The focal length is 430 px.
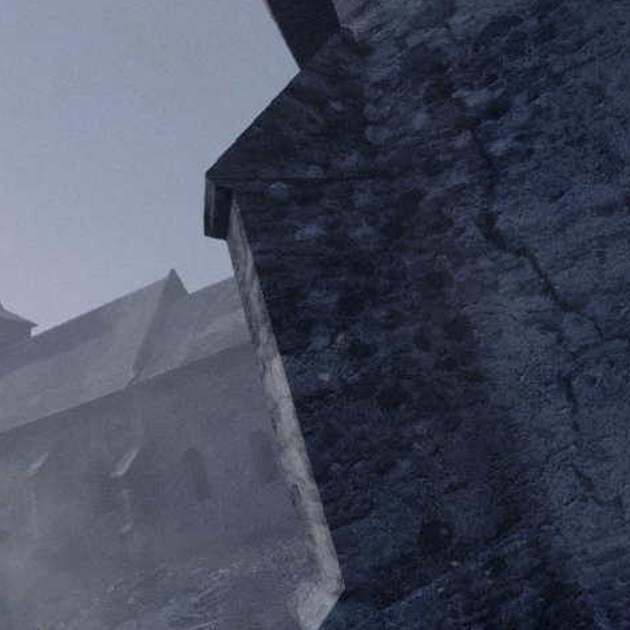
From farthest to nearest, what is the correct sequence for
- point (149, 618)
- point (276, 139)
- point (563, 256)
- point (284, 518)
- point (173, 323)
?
point (173, 323) → point (284, 518) → point (149, 618) → point (276, 139) → point (563, 256)

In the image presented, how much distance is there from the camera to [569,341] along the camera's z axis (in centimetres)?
254

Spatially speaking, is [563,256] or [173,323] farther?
[173,323]

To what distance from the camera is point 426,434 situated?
2.46 metres

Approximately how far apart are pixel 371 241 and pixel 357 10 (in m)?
2.03

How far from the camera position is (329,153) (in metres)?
3.01

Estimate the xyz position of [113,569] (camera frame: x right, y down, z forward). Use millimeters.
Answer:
(-7548, 9581, 16100)

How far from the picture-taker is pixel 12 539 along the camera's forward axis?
59.0 feet

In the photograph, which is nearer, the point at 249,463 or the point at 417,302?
the point at 417,302

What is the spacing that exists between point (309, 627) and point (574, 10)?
4102 millimetres

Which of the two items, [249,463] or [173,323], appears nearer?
[249,463]

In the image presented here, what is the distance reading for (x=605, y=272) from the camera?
2543 millimetres

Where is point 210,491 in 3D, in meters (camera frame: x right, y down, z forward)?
(-3.87, 6.65, 15.98)

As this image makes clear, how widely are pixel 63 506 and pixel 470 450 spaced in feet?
64.7

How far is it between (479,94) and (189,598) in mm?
13450

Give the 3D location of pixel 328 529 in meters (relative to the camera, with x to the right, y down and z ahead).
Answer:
(0.07, 1.09, 2.12)

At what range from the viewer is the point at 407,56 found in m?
3.26

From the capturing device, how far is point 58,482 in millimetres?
17579

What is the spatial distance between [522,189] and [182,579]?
581 inches

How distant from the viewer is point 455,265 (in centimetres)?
285

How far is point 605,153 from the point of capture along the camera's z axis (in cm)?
267

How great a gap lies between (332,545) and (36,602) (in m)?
18.8

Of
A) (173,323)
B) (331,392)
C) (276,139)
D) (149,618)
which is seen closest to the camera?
(331,392)
